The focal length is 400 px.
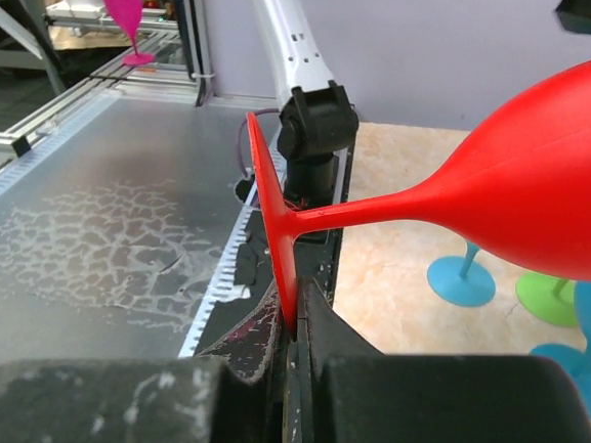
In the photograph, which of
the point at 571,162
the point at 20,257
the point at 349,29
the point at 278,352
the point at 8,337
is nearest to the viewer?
the point at 278,352

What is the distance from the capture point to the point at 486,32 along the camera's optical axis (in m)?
0.667

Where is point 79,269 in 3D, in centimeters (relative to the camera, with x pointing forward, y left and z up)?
(45.4, 24.3, -5.4)

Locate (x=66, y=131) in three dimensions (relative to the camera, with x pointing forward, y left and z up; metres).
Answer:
(0.706, 0.399, 0.156)

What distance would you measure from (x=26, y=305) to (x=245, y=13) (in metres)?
0.574

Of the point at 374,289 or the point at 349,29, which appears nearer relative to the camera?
the point at 374,289

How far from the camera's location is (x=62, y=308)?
1.357 feet

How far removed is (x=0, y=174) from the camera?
60.4cm

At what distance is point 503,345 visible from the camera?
0.382 m

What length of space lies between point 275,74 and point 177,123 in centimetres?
31.2

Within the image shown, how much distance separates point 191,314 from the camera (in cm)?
40.8

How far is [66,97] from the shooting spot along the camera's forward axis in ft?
2.680

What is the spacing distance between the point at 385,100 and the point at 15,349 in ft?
2.254

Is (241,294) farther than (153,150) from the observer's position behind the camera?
No

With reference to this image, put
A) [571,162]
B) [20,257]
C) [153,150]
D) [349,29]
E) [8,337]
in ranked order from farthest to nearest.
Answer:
[349,29] > [153,150] > [20,257] > [8,337] > [571,162]

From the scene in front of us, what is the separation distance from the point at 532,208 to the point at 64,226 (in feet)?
1.761

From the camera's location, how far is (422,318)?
40.8cm

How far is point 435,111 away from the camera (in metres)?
0.768

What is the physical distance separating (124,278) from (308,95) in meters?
0.290

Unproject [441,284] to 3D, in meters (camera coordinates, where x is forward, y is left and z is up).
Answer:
(0.440, -0.163, -0.071)

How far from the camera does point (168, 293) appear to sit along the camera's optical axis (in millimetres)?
430

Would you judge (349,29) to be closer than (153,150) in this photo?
No

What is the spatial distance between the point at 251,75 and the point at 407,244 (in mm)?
481
